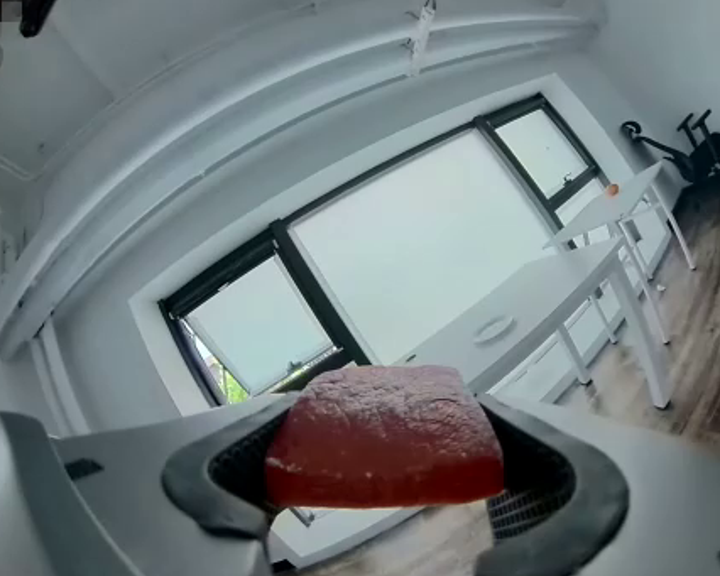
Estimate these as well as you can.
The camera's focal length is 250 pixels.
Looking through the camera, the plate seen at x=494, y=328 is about 2.4 feet away.
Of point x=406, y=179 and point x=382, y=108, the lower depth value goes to point x=382, y=108.
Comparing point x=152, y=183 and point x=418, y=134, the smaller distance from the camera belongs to point x=152, y=183.
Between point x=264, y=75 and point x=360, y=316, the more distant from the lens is point x=360, y=316.
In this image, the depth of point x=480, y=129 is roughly 5.2 feet.
